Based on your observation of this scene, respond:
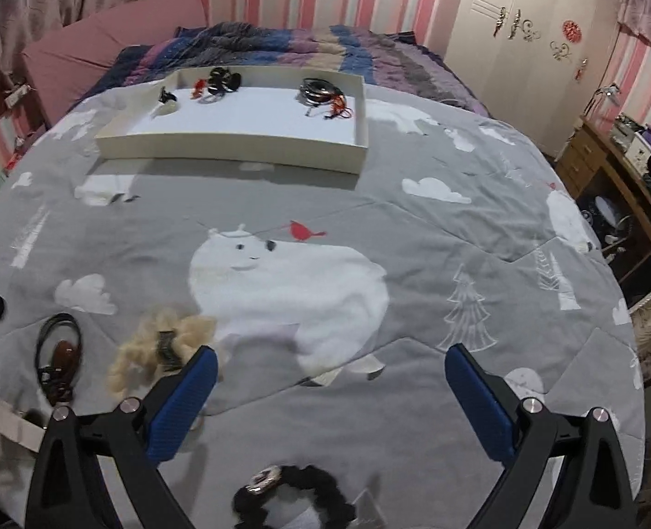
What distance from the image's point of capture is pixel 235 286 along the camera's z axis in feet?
0.639

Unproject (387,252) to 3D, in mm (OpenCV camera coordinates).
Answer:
(50, -10, 228)

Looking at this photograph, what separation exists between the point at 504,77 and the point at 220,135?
2.536 metres

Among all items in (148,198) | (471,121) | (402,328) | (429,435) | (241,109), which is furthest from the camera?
(471,121)

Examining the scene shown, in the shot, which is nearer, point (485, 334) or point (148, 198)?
point (485, 334)

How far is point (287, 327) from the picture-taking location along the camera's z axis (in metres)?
0.183

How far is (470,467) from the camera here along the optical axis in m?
0.135

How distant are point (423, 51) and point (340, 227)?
235.8 centimetres

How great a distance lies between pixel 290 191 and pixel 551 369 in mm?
293

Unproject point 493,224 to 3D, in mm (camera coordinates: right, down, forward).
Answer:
(182, -43, 266)

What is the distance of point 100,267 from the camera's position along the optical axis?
0.186 metres

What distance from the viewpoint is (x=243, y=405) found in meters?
0.151

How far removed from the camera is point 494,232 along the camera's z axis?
0.852ft

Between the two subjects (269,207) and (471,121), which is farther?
(471,121)

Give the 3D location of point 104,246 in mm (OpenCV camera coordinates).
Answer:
(-199, -16, 198)

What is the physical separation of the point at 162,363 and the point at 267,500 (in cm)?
10.3

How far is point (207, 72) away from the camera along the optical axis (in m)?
0.379

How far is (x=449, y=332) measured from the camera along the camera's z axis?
0.193 metres

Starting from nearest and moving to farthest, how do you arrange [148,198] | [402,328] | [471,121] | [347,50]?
[402,328] < [148,198] < [471,121] < [347,50]

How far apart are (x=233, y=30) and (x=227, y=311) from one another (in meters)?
1.897

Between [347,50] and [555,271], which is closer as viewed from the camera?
[555,271]

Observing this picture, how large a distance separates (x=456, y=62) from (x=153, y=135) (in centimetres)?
235.8

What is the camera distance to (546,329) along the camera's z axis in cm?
20.0
